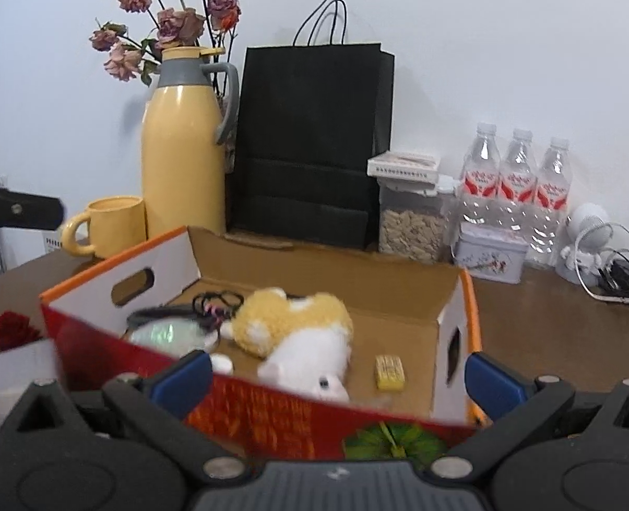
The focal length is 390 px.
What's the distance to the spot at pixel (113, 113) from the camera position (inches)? 35.4
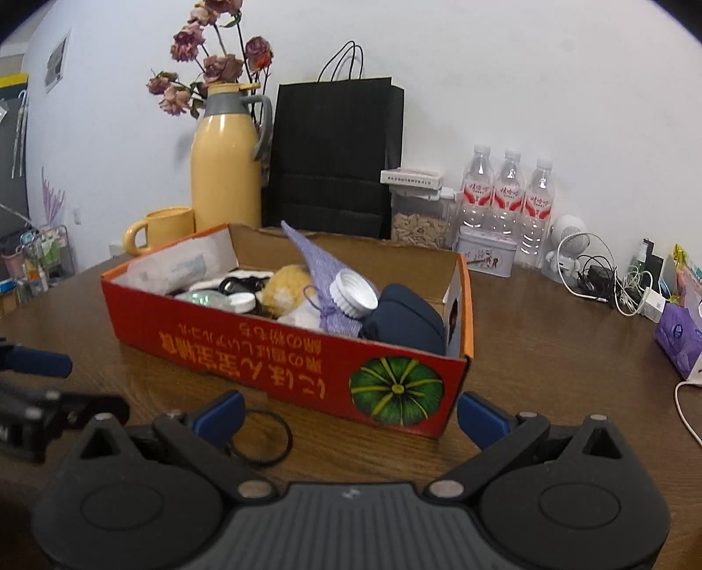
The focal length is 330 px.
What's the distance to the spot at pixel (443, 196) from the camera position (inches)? 19.6
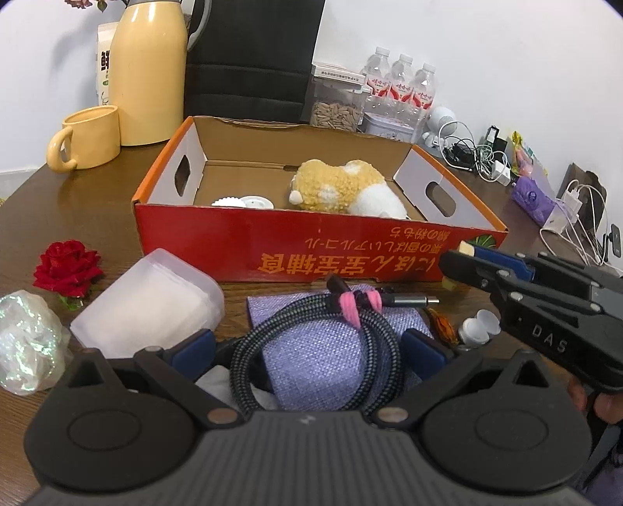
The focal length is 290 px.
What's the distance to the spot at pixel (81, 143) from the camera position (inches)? 11.5
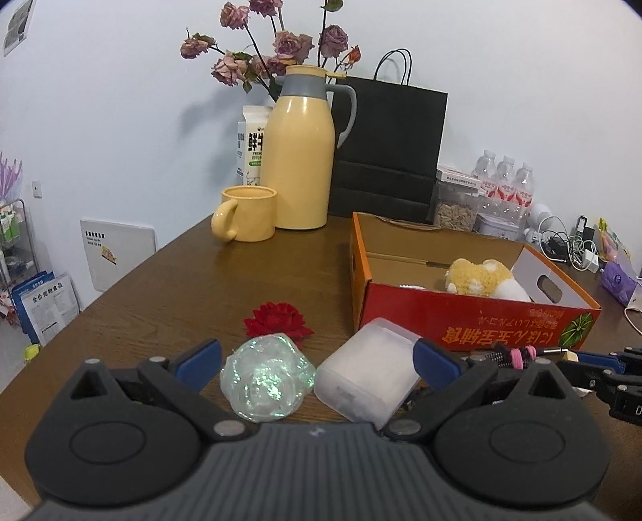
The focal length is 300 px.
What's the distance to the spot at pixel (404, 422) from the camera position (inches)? 2.4
